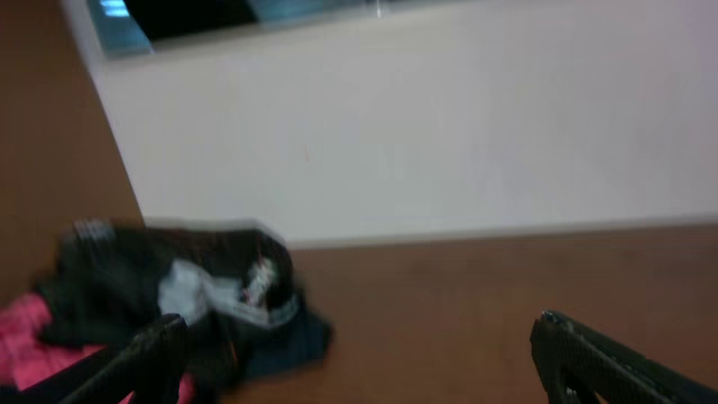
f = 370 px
* **claw alignment to the cloth near (34, 359) (inches; positive means right and up):** [-11, -7]
* **the cloth near (34, 359) approach depth from the gripper tips (inches):** 5
